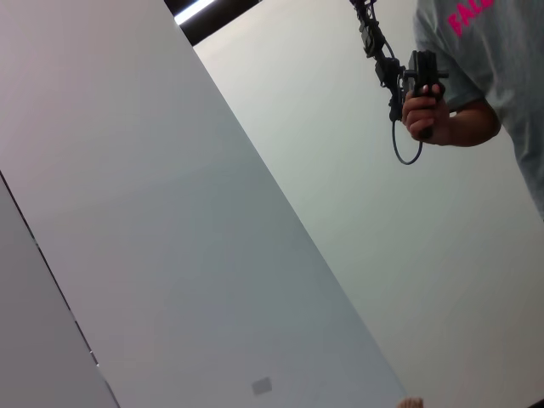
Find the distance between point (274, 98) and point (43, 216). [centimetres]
145.5 centimeters
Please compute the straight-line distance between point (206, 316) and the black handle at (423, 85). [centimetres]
63.1 centimeters
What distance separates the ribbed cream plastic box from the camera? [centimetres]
I'd need a view that shows the ribbed cream plastic box, and this one doesn't.
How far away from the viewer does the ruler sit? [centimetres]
This photo doesn't show any ruler.
